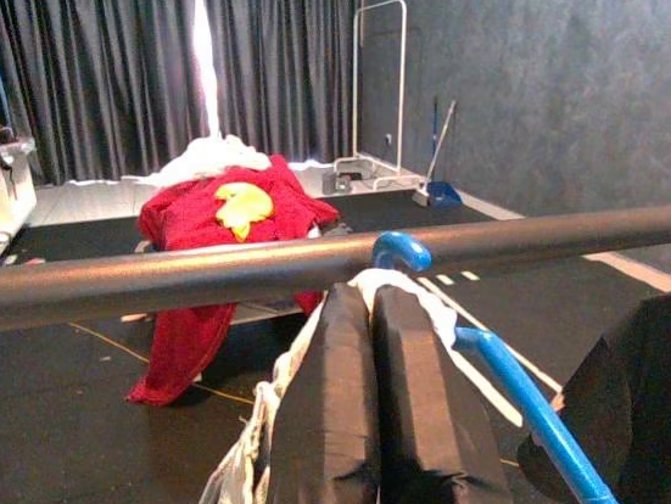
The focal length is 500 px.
How far off is the spot at x=392, y=409 from whoever took this picture? (in cm)
=> around 6.8cm
How far off is the spot at x=302, y=196 from whoever took this picture? (in cm)
=> around 160.7cm
How far off is the spot at x=393, y=402 from whoever took this picture? (in cm)
=> around 6.8cm
How far off is the spot at x=591, y=390 from whoever took this picture? (in cm)
=> around 59.6cm
How far off is the spot at x=302, y=373 from whoever took this picture? (in cm)
=> around 7.3cm
How far off is the spot at x=147, y=220 from whoever took this picture? (in cm)
=> around 165.7cm
Tell me if the spot at x=572, y=399 is beyond 100cm from the camera. Yes or no?
=> no
I'm wondering how far the spot at x=572, y=399 is from the spot at x=393, y=402. (in cm)
=> around 64.2cm
